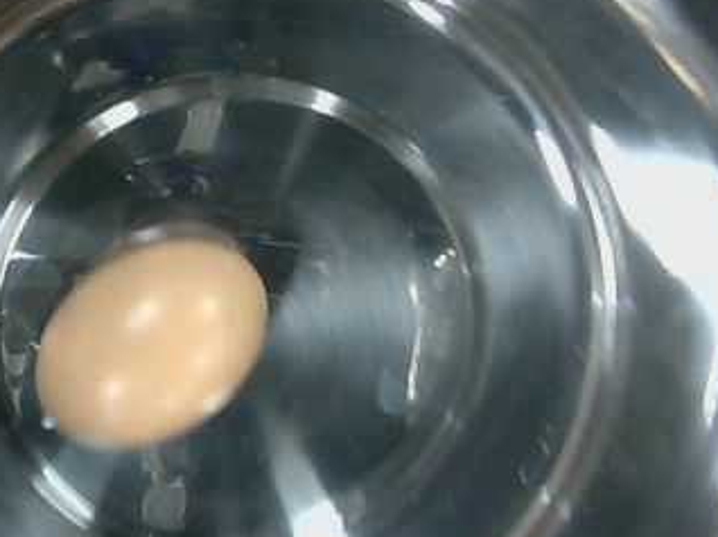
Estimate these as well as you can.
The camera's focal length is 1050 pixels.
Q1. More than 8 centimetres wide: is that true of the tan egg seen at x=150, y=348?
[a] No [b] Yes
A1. [a]

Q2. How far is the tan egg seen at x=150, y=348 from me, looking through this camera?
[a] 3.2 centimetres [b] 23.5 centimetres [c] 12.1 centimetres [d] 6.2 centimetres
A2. [b]

